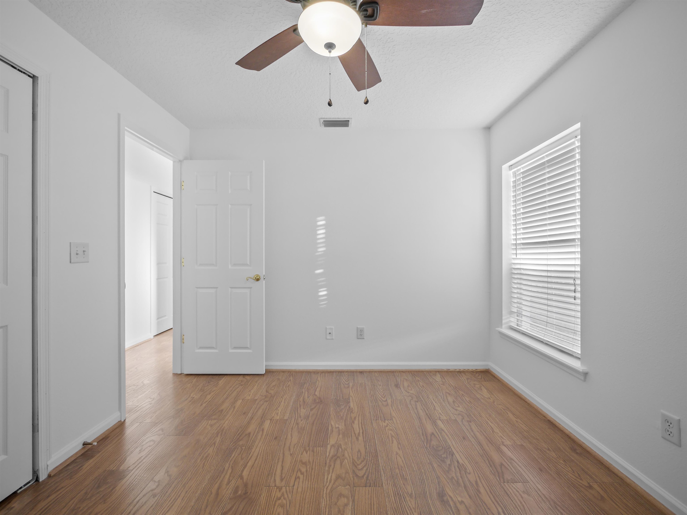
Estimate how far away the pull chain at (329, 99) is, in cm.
115.0
